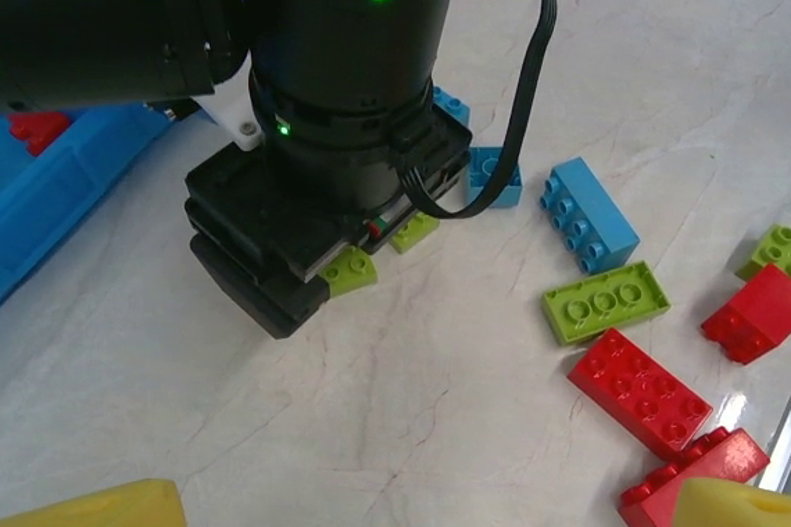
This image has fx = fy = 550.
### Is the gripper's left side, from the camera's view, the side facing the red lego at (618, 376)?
no

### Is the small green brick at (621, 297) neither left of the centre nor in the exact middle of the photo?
yes

